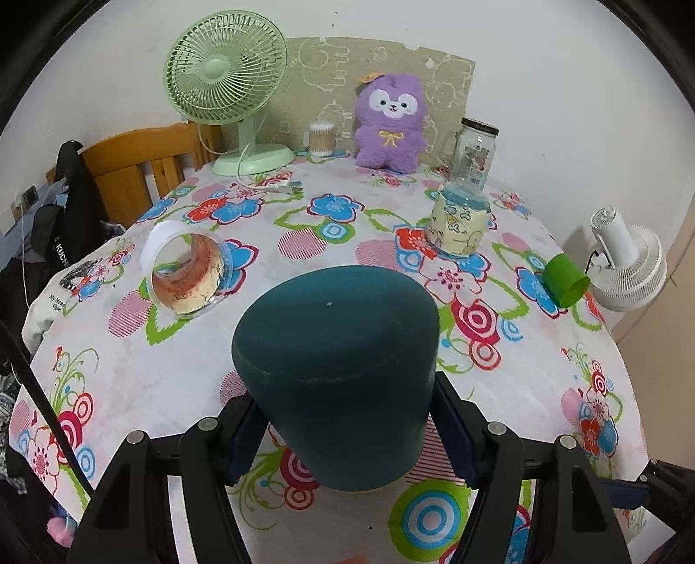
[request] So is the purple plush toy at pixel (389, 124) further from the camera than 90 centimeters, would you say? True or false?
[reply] false
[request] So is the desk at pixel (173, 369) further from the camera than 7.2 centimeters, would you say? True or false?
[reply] true
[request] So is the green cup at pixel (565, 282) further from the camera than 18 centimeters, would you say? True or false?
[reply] true
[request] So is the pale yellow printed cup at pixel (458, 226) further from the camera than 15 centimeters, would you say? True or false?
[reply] true
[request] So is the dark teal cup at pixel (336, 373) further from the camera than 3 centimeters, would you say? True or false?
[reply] true
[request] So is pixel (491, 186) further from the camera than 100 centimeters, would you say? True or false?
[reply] false
